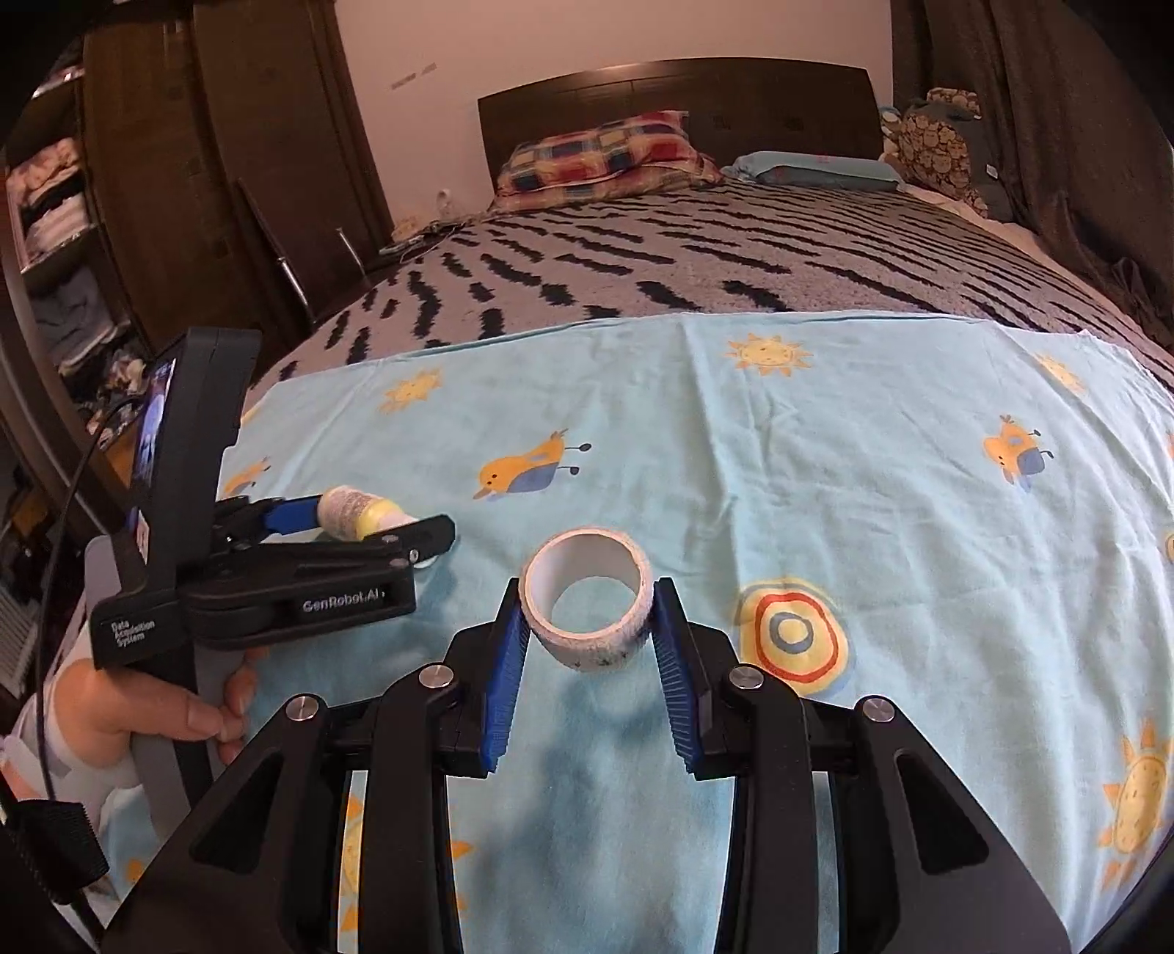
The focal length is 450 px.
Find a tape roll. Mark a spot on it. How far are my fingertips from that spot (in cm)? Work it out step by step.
Where the fingertips would meet: at (588, 607), depth ≈ 12.9 cm
Tape roll: at (569, 558), depth ≈ 12.8 cm
Ahead = object depth - fingertip depth = 12.8 - 12.9 = -0.1 cm
Right of the fingertips ≈ -0.6 cm
Down from the fingertips ≈ -1.5 cm
Distance = √(ahead² + right² + down²) = √((-0.1)² + (-0.6)² + (-1.5)²) = 1.6 cm
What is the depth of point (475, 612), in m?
0.179
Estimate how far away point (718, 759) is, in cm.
6.1
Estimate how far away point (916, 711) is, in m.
0.100
